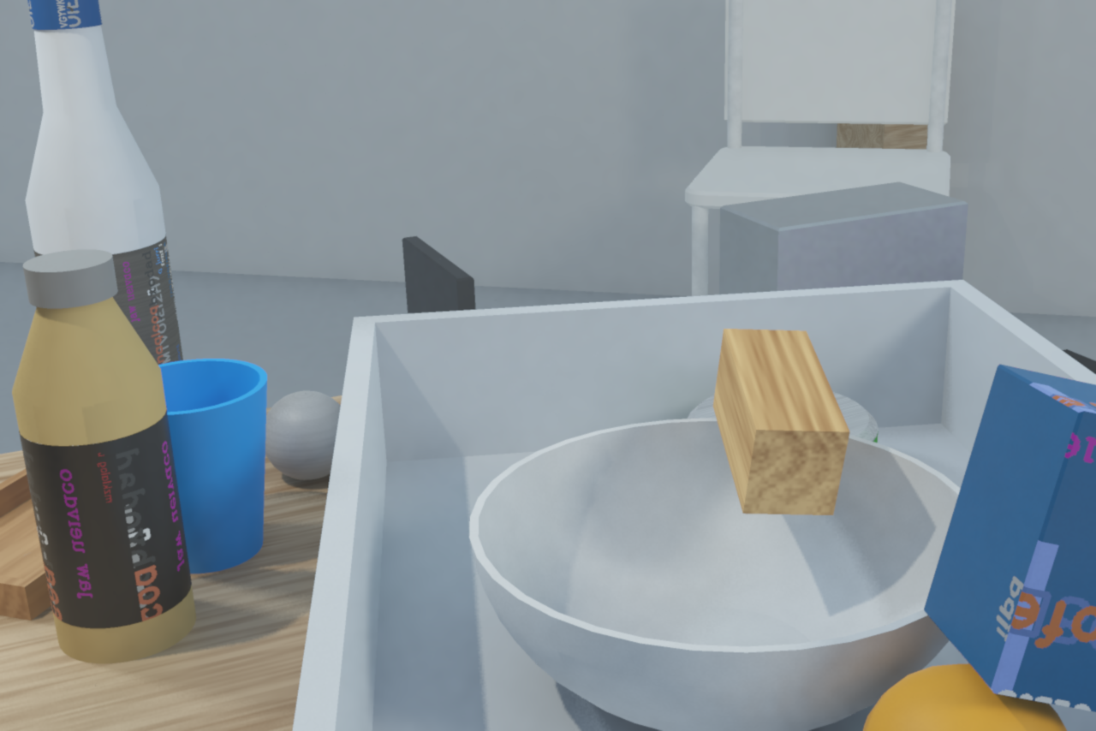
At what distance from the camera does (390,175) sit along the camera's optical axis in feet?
11.04

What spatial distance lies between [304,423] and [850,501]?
256 millimetres

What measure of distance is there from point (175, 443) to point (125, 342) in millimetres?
68

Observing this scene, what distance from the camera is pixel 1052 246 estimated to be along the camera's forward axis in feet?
9.74

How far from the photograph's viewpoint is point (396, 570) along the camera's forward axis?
546 millimetres

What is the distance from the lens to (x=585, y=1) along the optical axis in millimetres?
3078

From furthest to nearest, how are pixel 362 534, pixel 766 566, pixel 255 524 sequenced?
pixel 255 524
pixel 766 566
pixel 362 534

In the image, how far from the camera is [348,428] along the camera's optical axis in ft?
1.65

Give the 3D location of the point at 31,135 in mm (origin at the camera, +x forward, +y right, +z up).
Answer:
(3626, -1412, 628)

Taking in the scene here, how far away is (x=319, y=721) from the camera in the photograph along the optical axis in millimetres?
326

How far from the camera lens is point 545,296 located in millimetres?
3291

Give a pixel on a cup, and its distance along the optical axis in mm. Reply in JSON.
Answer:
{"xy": [218, 457], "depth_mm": 535}

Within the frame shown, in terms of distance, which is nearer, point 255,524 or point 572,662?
point 572,662

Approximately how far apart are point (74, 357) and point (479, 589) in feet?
0.59

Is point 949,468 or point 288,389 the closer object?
point 949,468

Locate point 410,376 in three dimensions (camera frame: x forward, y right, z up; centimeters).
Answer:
(63.6, -6.6, -0.5)

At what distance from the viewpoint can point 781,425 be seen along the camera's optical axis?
0.46 meters

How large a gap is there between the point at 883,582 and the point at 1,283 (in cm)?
349.7

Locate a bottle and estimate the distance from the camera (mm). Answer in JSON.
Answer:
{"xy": [100, 466], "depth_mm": 467}
